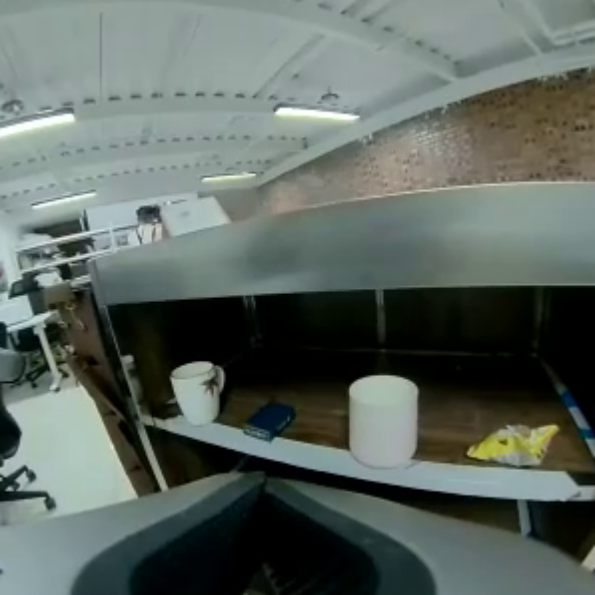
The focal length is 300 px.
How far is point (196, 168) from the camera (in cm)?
502.6
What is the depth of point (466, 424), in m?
0.38
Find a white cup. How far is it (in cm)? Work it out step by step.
Pixel: (382, 402)
Opposite edges: (350, 421), (416, 421)
Size in the image = 416 − 350 = 66 px
Real size ≈ 7.8 cm
Depth = focal length × real size ÷ size in the image = 300 × 7.8 ÷ 66 = 35.5 cm
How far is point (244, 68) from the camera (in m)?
2.53
